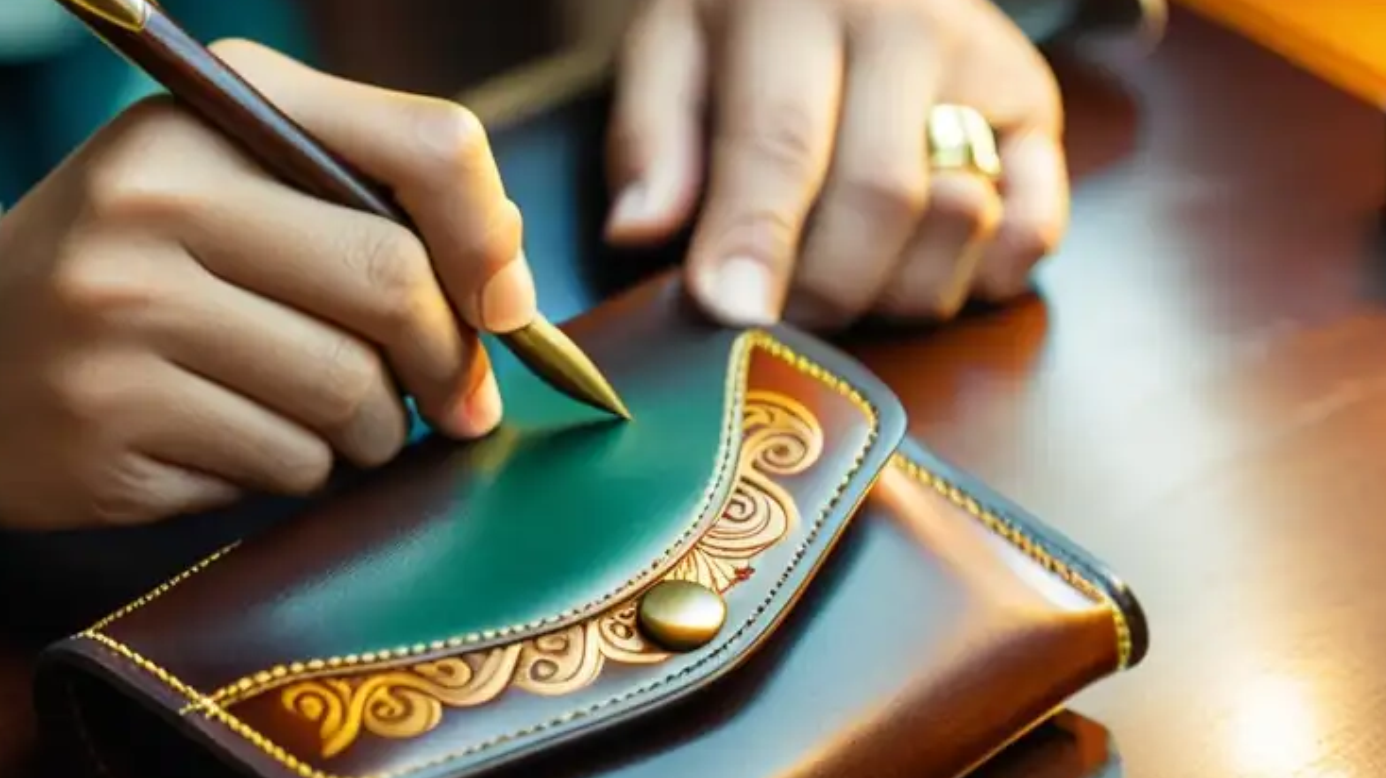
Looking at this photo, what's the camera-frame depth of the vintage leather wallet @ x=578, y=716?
54.8 cm
